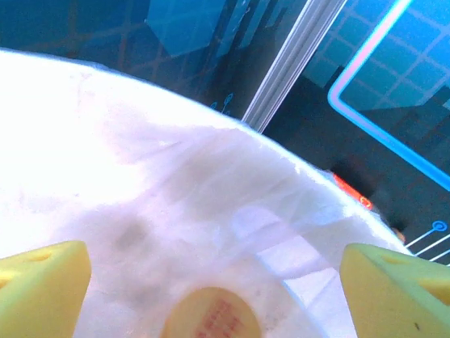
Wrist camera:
Input: Is the liner at pixel (113, 152) further left than the gripper is?
[1] No [2] Yes
Output: 2
Input: Do the fingers need to come up or go down in the wrist cam's view to aim at the liner at pixel (113, 152)?
[1] up [2] down
Output: 1
Input: How much reach is still needed along the approach axis to get level with the liner at pixel (113, 152)?
[1] 8.6 cm [2] 16.1 cm [3] 4.6 cm
Output: 3
